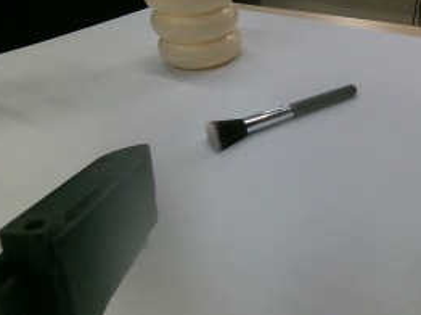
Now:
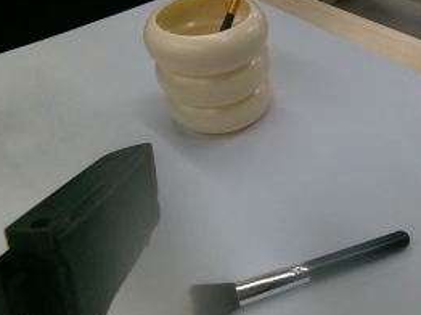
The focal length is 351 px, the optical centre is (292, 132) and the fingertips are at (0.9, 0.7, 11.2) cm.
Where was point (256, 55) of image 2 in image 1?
[226, 5]
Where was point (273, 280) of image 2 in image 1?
[269, 116]
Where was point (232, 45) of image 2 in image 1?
out of view
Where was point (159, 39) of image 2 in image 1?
out of view
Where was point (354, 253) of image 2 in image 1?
[322, 96]
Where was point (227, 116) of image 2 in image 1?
[208, 52]
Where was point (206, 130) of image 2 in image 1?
[193, 65]
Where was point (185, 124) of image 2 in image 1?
[175, 62]
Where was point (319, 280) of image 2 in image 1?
[301, 116]
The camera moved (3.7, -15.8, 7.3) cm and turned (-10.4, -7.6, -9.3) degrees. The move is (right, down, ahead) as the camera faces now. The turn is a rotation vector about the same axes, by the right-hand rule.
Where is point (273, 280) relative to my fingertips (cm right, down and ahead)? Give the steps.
Match in image 1: (269, 116)
Lens distortion: small
Corrected for the turn = (269, 116) rotated by (10.4, 7.6, 9.3) degrees = (324, 51)
Parallax in y = 51 - 280 = -229 px
Pixels from centre = 51 - 132 = -81 px
Depth = (focal length · move down - pixels from centre · move ahead) / parallax = (351 · (-15.8) - (-81) · 7.3) / (-229) = (-5545.8 - (-591.3)) / (-229) = -4954.5 / (-229) = 21.6 cm
Right of the camera = (x - centre x) · depth / focal length = (273 - 292) · 21.6 / 351 = -1.2 cm
Down from the camera = (y - centre y) · depth / focal length = (280 - 132) · 21.6 / 351 = 9.1 cm
From the fingertips = (right, down, depth) - fingertips = (-1.2, 9.1, 21.6) - (0.9, 0.7, 11.2) = (-2.1, 8.4, 10.4) cm
Between the fingers? no
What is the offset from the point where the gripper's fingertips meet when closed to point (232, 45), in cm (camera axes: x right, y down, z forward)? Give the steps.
Match in image 1: out of view, so can't triangulate
Depth by eye ≈ 26.3 cm
Right of the camera = (x - centre x) · depth / focal length = (232 - 292) · 26.3 / 351 = -4.5 cm
Down from the camera = (y - centre y) · depth / focal length = (45 - 132) · 26.3 / 351 = -6.5 cm
From the fingertips = (right, down, depth) - fingertips = (-4.5, -6.5, 26.3) - (0.9, 0.7, 11.2) = (-5.4, -7.2, 15.1) cm
Between the fingers? no
